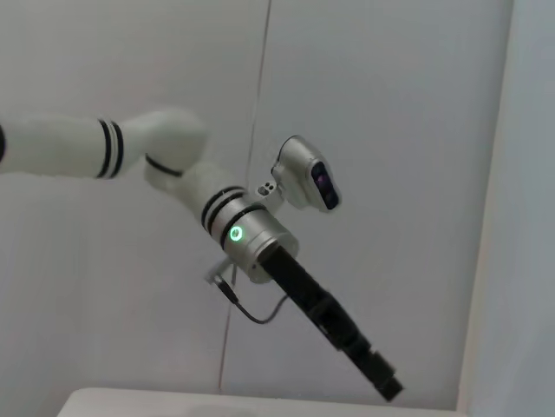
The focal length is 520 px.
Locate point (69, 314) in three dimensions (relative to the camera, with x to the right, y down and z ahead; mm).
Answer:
(-279, 137, 692)

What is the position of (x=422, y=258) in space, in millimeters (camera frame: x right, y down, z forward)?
(203, 71, 768)

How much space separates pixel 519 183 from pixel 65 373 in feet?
2.133

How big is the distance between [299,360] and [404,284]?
0.187 m

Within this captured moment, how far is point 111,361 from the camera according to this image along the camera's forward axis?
2.309 feet

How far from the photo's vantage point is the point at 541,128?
682 mm

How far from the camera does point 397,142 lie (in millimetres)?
750

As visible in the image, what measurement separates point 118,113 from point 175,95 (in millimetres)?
77

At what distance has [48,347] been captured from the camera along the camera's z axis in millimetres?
690

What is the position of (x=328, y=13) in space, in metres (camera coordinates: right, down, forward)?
(0.061, -0.268, 0.722)

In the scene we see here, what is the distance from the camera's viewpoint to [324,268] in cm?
74.8

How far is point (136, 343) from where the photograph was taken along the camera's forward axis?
708 mm

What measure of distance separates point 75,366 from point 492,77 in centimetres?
69.5

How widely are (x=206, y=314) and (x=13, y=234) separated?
26.7 centimetres

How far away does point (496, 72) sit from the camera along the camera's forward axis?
2.471 ft

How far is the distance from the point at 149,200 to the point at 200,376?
9.88 inches

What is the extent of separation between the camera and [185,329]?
71.8cm

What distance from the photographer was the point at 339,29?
28.60 inches
